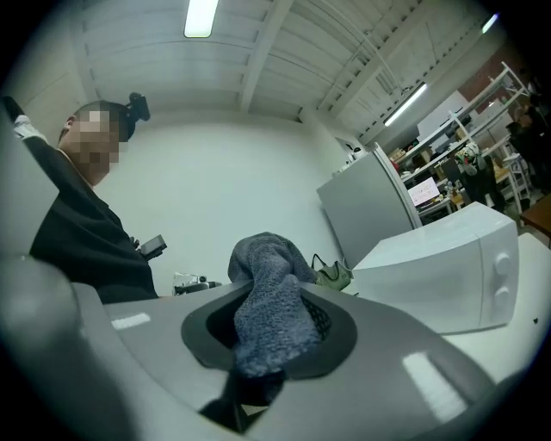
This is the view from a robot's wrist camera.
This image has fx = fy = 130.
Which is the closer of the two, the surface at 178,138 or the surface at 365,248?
The surface at 365,248, I think.

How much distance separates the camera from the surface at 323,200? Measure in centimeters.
96.0cm.

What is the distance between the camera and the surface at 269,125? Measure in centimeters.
Estimated at 133.5cm.

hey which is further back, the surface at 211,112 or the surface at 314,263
The surface at 211,112 is more distant.

